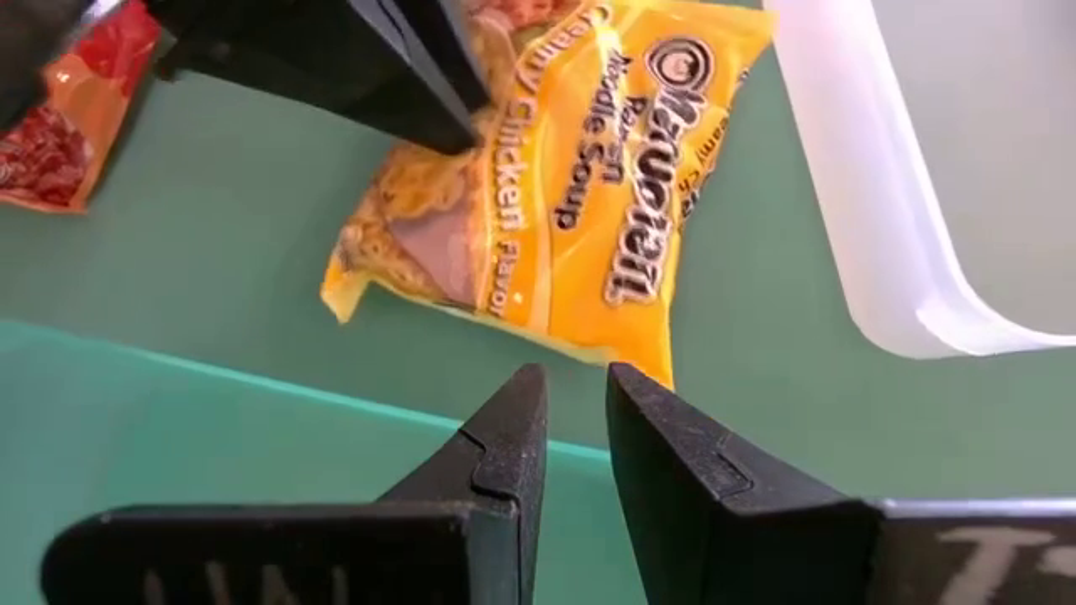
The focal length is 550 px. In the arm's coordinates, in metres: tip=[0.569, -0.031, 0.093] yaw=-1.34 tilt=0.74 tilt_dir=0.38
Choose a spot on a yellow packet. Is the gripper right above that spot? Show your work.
Yellow packet: at (516, 232)
Going straight down, the gripper lands at: (597, 443)
Gap right in the picture ~ -0.021 m
Gap up in the picture ~ 0.058 m
Picture right, in the arm's axes = (cos(yaw), sin(yaw)) = (cos(-1.34), sin(-1.34)) = (0.229, -0.973)
Picture up, in the arm's axes = (-sin(yaw), cos(yaw)) = (0.973, 0.229)
Move = gap right * picture right + gap up * picture up = -0.021 * (0.229, -0.973) + 0.058 * (0.973, 0.229) = (0.052, 0.034) m
Target = tip + move = (0.569, -0.031) + (0.052, 0.034) = (0.621, 0.003) m
Length of the move = sqrt(0.052**2 + 0.034**2) = 0.062 m
Lined up (within 0.02 m)? 0.062 >= 0.02, so no
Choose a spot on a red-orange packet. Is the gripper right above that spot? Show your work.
Red-orange packet: at (54, 150)
Going straight down, the gripper lands at: (597, 443)
Gap right in the picture ~ -0.214 m
Gap up in the picture ~ 0.114 m
Picture right, in the arm's axes = (cos(yaw), sin(yaw)) = (cos(-1.34), sin(-1.34)) = (0.229, -0.973)
Picture up, in the arm's axes = (-sin(yaw), cos(yaw)) = (0.973, 0.229)
Move = gap right * picture right + gap up * picture up = -0.214 * (0.229, -0.973) + 0.114 * (0.973, 0.229) = (0.062, 0.234) m
Target = tip + move = (0.569, -0.031) + (0.062, 0.234) = (0.631, 0.203) m
Length of the move = sqrt(0.062**2 + 0.234**2) = 0.242 m
Lined up (within 0.02 m)? 0.242 >= 0.02, so no
